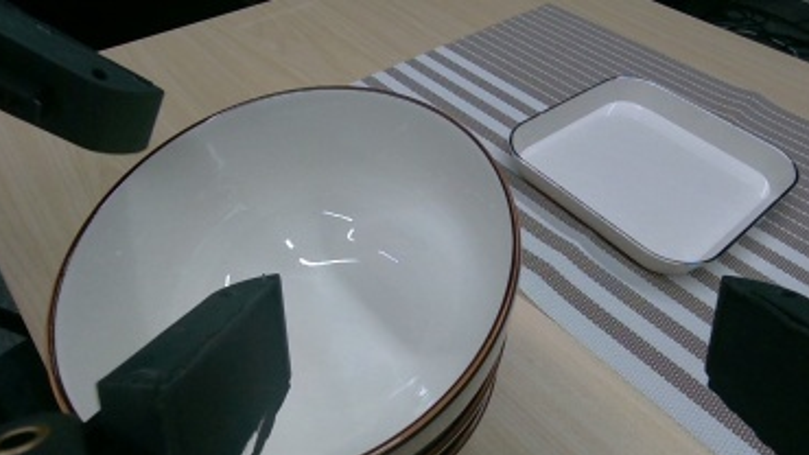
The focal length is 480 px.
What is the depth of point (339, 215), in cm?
16.7
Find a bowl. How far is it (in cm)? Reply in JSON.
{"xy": [326, 187], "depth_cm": 16.3}
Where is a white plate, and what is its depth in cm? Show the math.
Pixel: (654, 169)
Endpoints: (569, 101), (741, 231)
Span in the image = sqrt((741 - 569)**2 + (231 - 101)**2) = 216 px
Real span ~ 14.8 cm
Distance from the camera = focal length * real span / span in the image = 480 * 14.8 / 216 = 32.9 cm
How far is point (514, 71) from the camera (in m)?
0.402
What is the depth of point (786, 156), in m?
0.313
